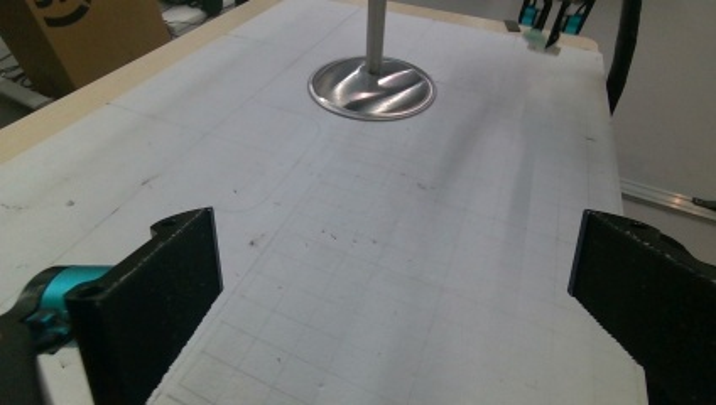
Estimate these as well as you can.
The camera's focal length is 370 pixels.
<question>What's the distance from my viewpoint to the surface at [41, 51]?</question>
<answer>About 52.1 in.</answer>
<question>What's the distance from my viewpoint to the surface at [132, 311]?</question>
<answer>About 2.4 in.</answer>
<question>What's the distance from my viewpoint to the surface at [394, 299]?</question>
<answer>About 9.4 in.</answer>
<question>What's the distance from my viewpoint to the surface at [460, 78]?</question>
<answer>About 17.8 in.</answer>
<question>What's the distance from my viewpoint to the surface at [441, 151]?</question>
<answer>About 13.8 in.</answer>
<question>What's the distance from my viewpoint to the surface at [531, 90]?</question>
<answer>About 17.2 in.</answer>
